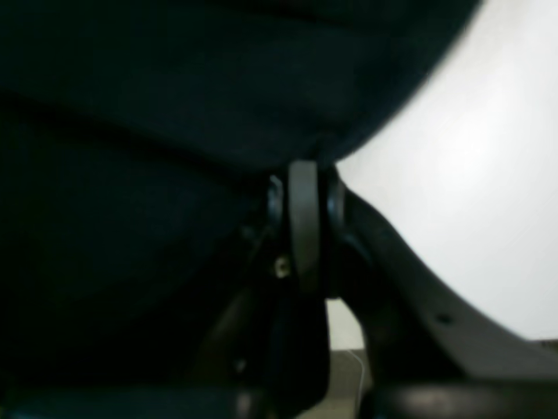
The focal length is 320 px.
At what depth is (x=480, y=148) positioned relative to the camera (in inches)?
4.81

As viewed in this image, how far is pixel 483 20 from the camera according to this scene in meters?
0.120

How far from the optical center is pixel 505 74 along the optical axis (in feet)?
0.397

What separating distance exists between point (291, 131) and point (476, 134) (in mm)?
76

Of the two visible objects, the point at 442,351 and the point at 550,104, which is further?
the point at 550,104

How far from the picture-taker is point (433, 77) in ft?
0.390

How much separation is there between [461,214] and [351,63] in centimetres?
7.5

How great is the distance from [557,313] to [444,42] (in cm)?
12.7

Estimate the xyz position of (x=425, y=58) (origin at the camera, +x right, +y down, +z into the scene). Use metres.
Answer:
(0.057, -0.059, 0.118)

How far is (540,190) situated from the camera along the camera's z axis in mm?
124

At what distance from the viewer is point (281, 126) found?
0.403ft

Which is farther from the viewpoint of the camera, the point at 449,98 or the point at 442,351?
the point at 449,98

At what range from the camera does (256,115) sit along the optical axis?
0.123 meters

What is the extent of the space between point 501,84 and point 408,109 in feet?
0.142

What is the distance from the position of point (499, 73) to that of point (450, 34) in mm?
26

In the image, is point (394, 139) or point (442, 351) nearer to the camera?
point (442, 351)

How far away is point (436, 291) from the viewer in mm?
61

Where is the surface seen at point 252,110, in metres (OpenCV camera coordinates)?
(-0.009, -0.037, 0.123)

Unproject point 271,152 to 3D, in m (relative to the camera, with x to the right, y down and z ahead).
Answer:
(-0.002, -0.022, 0.122)

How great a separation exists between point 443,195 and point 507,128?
4.0 centimetres

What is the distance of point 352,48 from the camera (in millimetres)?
120
